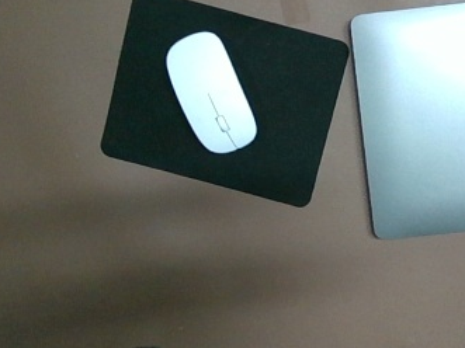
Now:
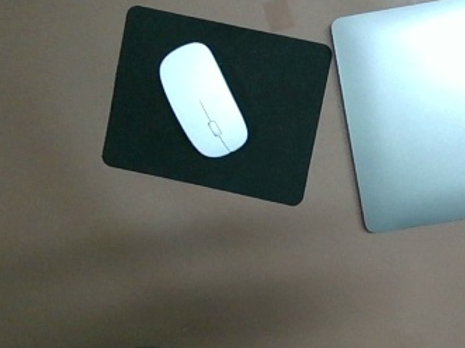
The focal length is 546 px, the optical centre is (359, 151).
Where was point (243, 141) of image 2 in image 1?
[252, 137]
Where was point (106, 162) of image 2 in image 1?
[104, 151]
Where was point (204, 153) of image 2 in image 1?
[210, 148]
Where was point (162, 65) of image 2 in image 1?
[169, 53]
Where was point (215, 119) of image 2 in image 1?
[223, 114]
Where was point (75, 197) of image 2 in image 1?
[70, 186]
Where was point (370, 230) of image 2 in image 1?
[378, 236]
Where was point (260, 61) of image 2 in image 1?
[273, 54]
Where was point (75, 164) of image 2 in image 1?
[71, 152]
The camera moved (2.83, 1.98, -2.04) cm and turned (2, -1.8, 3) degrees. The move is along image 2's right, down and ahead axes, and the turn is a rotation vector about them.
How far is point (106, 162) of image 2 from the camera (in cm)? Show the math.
Match in image 1: (104, 151)
Lens distortion: small
With the camera's turn undone = (104, 151) rotated by (-2, 1.8, -3) degrees = (125, 183)
Disparity in y = 183 - 162 = 21 px
Pixels from centre = 183 - 151 = 32 px
Depth = (focal length × move down - pixels from centre × move ahead) / disparity = (546 × 1.98 - 32 × (-2.04)) / 21 = (1081.08 - (-65.28)) / 21 = 1146.36 / 21 = 54.6 cm
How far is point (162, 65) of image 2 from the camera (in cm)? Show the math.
Match in image 1: (169, 53)
Lens distortion: small
With the camera's turn undone = (169, 53) rotated by (-2, 1.8, -3) degrees = (185, 83)
Disparity in x = 185 - 162 = 23 px
Pixels from centre = 185 - 359 = -174 px
Depth = (focal length × move right - pixels from centre × move ahead) / disparity = (546 × 2.83 - (-174) × (-2.04)) / 23 = (1545.18 - 354.96) / 23 = 1190.22 / 23 = 51.7 cm
